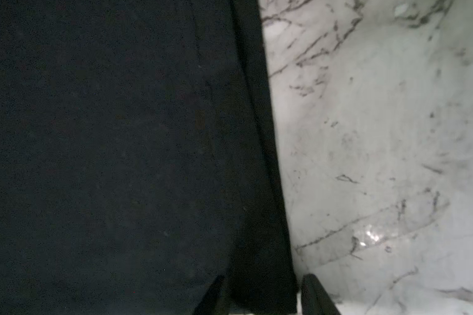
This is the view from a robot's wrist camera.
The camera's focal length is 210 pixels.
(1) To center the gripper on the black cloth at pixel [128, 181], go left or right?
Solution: left
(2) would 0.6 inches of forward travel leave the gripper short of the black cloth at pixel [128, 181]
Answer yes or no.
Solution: yes
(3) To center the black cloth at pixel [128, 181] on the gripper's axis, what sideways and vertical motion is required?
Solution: 2.7 inches left / 1.5 inches up
